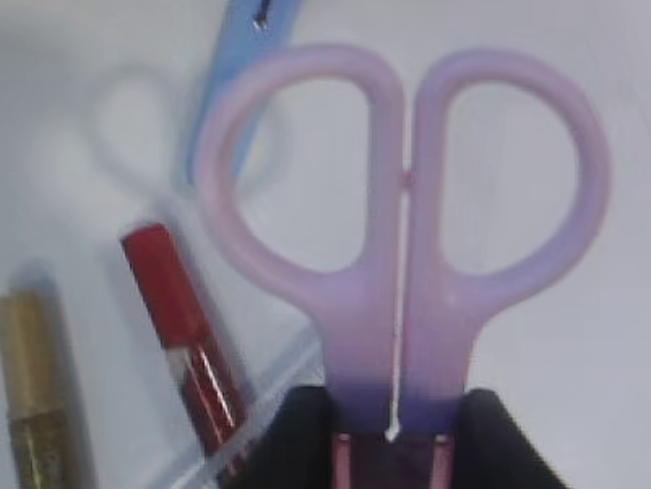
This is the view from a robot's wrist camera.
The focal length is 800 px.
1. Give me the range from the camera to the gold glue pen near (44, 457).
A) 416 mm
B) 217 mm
B
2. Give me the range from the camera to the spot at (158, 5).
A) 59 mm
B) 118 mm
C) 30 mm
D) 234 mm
D
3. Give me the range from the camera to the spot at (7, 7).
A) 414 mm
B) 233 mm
B
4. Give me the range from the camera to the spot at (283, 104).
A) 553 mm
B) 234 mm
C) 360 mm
B
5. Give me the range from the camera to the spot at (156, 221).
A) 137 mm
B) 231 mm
B
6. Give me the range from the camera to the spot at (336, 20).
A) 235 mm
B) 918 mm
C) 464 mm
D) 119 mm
A
